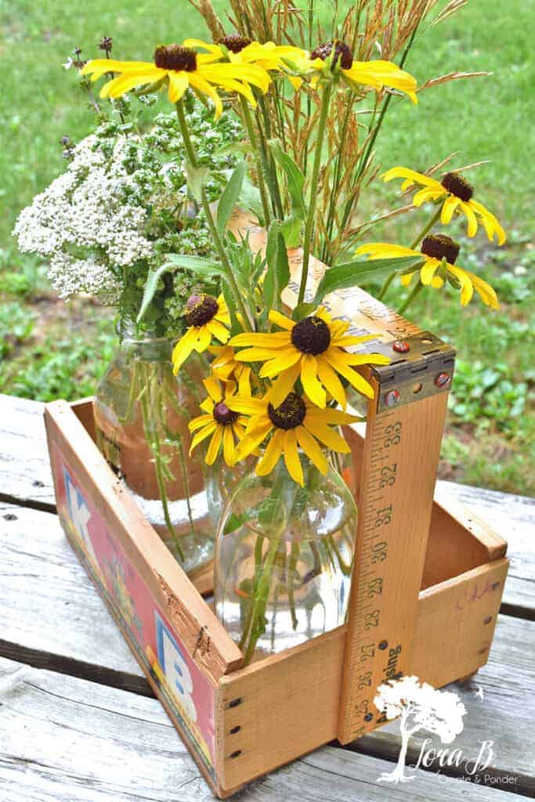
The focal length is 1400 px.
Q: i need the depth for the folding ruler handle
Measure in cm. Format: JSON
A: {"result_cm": 94.3}
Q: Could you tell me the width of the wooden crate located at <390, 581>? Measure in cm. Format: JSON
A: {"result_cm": 24.7}
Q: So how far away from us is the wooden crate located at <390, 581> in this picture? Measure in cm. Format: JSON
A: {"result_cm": 96.7}
